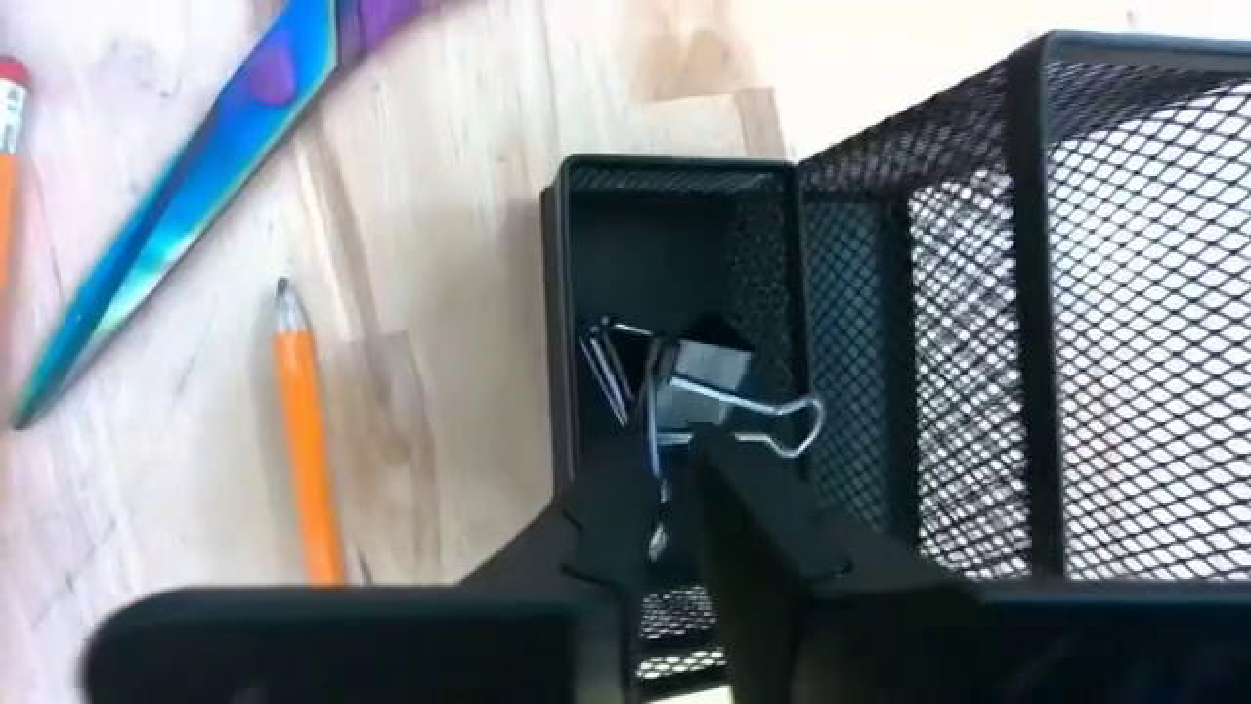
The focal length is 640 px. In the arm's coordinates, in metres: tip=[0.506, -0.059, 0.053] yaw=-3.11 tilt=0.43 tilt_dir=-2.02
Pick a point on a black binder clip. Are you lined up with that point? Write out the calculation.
Black binder clip: at (698, 372)
Spot straight below the gripper: (617, 425)
Gap right in the image ≈ 0.017 m
Gap up in the image ≈ 0.013 m
Image right, in the arm's axes = (cos(yaw), sin(yaw)) = (cos(-3.11), sin(-3.11)) = (-1.000, -0.032)
Image up, in the arm's axes = (-sin(yaw), cos(yaw)) = (0.032, -1.000)
Move = gap right × image right + gap up × image up = 0.017 × (-1.000, -0.032) + 0.013 × (0.032, -1.000) = (-0.017, -0.014) m
Goal = tip + move = (0.506, -0.059) + (-0.017, -0.014) = (0.489, -0.073) m
Length of the move = √((-0.017)² + (-0.014)²) = 0.022 m
Lined up (within 0.02 m)? 0.022 ≥ 0.02, so no
